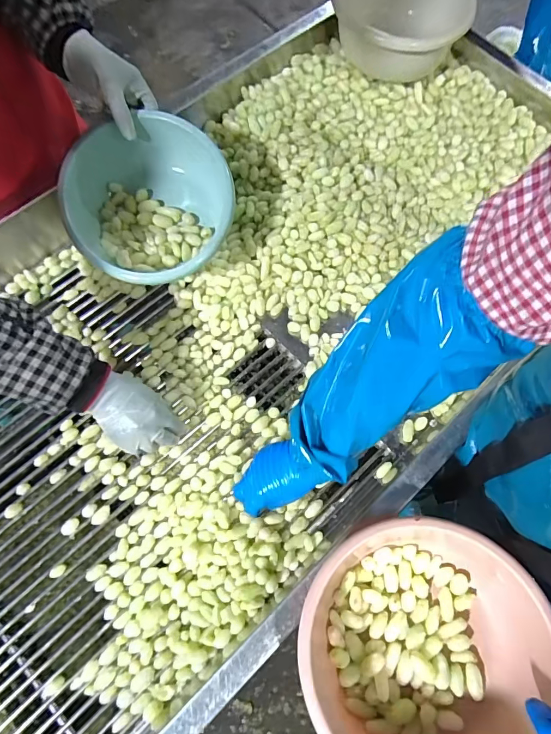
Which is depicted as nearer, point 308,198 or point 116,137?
point 116,137

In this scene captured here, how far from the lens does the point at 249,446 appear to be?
58.9 cm

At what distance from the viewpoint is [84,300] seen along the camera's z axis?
2.277ft

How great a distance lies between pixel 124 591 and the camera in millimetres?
522

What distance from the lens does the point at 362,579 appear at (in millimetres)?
441

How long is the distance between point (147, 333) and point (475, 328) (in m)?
0.51

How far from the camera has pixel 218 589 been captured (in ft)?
1.68

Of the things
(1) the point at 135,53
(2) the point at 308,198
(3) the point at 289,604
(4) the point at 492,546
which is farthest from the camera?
(1) the point at 135,53

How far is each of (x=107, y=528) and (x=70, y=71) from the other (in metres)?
0.61

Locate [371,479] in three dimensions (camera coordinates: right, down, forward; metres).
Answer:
(0.144, 0.170, 0.571)

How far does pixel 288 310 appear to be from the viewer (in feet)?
2.20

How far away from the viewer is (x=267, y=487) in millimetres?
486

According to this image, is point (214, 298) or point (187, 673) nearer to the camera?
point (187, 673)

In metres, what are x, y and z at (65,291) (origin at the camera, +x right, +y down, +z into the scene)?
(-0.349, -0.124, 0.701)

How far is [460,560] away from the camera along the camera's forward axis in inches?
16.96

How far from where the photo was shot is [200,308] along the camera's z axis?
2.196ft

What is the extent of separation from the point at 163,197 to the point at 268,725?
4.187ft

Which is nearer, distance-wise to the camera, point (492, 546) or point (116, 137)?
point (492, 546)

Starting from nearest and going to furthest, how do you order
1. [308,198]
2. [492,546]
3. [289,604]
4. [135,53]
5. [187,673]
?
1. [492,546]
2. [289,604]
3. [187,673]
4. [308,198]
5. [135,53]

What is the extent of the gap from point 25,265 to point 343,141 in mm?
599

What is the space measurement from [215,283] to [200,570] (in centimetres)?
44.0

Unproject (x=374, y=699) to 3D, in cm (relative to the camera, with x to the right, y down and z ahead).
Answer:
(10.2, 34.4, 38.1)

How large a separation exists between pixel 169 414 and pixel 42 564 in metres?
0.27
